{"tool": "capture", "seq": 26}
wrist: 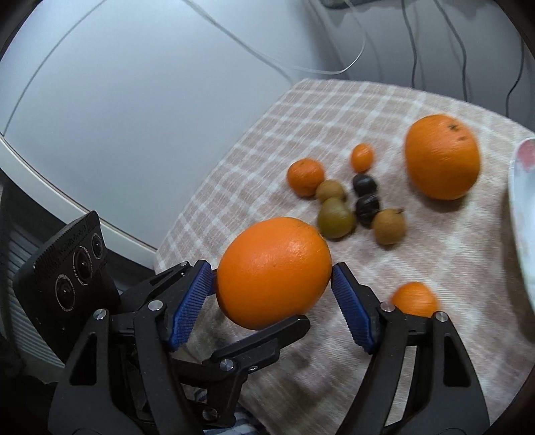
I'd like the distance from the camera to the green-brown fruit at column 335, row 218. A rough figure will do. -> about 16 cm
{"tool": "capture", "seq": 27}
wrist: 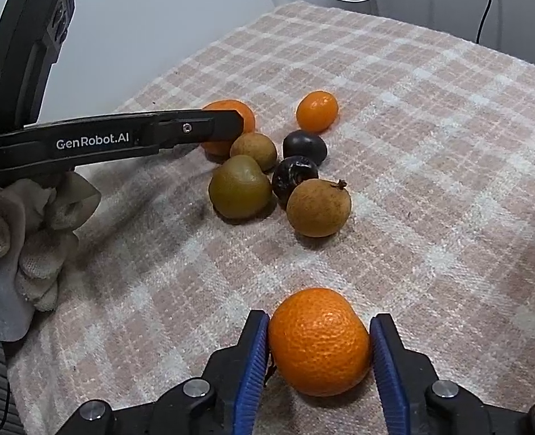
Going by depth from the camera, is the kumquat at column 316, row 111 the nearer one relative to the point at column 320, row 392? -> no
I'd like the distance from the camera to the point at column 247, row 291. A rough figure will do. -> about 16 cm
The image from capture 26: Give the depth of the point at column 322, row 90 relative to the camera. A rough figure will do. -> about 31 cm
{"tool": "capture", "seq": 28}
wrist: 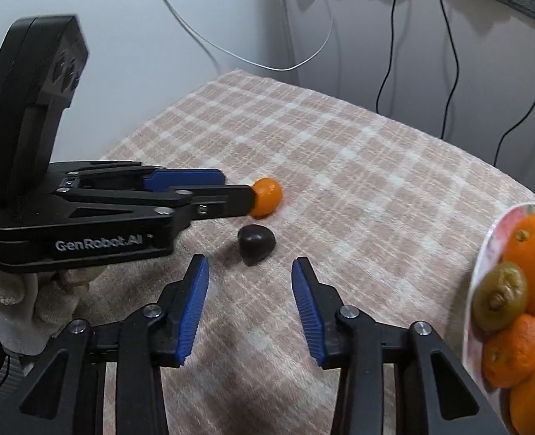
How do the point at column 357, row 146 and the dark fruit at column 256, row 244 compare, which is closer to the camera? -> the dark fruit at column 256, row 244
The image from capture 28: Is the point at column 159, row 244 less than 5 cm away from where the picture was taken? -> no
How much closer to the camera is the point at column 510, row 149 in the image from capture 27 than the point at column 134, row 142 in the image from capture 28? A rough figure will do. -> 13 cm
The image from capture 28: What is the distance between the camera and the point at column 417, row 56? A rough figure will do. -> about 29 cm
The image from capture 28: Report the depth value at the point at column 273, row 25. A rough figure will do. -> about 39 cm
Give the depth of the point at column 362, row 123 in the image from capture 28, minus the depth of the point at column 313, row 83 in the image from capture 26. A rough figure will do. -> -10 cm
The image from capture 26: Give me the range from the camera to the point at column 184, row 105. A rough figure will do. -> about 28 cm
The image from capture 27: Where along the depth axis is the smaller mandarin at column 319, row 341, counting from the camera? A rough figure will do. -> about 10 cm
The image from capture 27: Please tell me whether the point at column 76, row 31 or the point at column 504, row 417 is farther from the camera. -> the point at column 76, row 31
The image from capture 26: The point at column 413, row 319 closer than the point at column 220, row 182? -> yes
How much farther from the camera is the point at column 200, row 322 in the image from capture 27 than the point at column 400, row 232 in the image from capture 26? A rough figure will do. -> 3 cm
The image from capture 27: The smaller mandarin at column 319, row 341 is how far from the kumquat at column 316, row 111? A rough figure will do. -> about 15 cm
